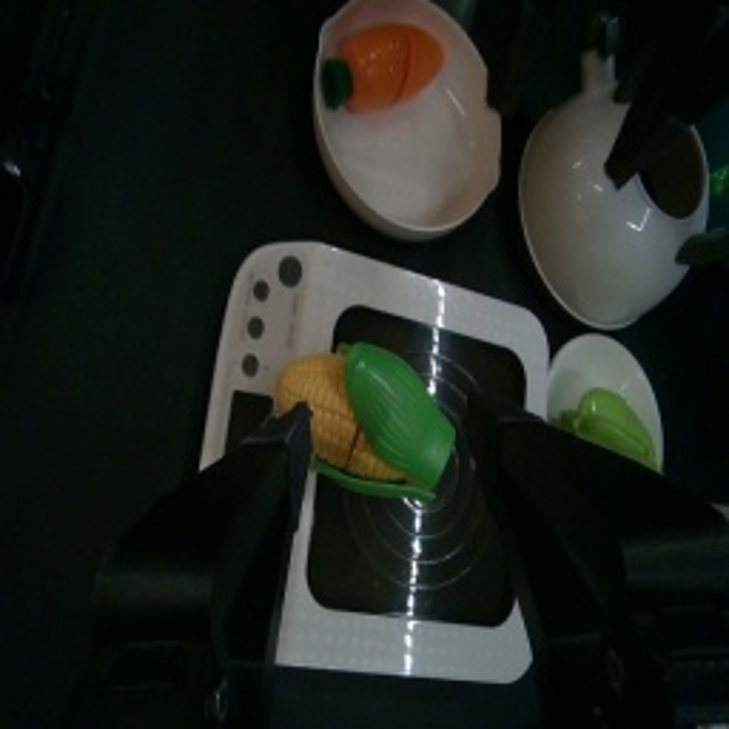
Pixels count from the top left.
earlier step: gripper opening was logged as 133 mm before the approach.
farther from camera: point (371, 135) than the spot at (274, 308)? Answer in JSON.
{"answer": true}
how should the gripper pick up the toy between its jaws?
close the jaws gently around its sides and lift slowly so the pieces don't come apart.
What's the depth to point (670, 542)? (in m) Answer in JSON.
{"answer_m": 0.071}
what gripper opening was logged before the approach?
133 mm
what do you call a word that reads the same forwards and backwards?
it's called a palindrome.
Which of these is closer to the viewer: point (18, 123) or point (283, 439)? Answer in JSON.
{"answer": "point (283, 439)"}
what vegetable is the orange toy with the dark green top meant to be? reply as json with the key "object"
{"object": "carrot"}
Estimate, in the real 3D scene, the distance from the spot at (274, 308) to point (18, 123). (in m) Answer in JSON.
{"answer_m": 0.148}
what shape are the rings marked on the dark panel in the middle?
they're circular, one inside another.
